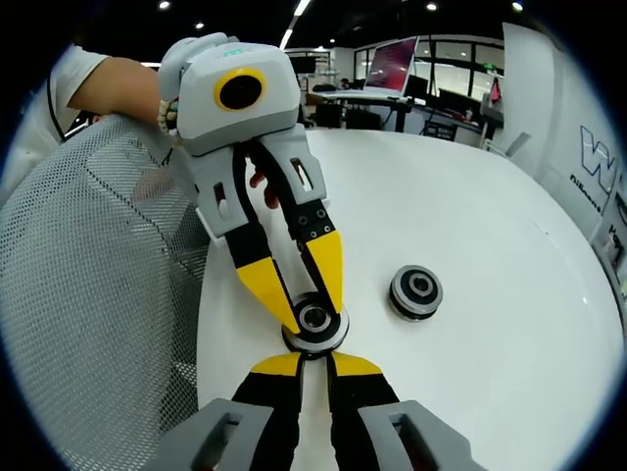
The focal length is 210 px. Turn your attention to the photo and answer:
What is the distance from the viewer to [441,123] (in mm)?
1451

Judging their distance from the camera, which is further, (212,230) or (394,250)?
(394,250)

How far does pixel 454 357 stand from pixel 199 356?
18.6cm

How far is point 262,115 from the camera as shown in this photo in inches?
3.81

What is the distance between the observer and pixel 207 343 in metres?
0.124

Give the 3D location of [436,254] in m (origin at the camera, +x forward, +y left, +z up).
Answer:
(0.184, -0.122, -0.005)

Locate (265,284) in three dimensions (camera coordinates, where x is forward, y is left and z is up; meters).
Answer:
(0.108, 0.027, -0.018)

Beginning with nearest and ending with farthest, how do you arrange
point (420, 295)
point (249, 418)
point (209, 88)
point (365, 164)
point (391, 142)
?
point (249, 418)
point (209, 88)
point (420, 295)
point (365, 164)
point (391, 142)

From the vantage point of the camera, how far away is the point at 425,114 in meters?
1.422

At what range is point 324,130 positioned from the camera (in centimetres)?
49.4

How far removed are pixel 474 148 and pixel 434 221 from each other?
69.8cm

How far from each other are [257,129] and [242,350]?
0.473ft

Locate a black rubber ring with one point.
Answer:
[315,322]

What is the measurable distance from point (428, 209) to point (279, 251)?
0.195m

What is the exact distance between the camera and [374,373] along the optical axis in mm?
79

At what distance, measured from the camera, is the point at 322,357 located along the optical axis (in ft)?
0.396

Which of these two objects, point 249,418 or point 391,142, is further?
point 391,142

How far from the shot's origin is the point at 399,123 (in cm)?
62.1
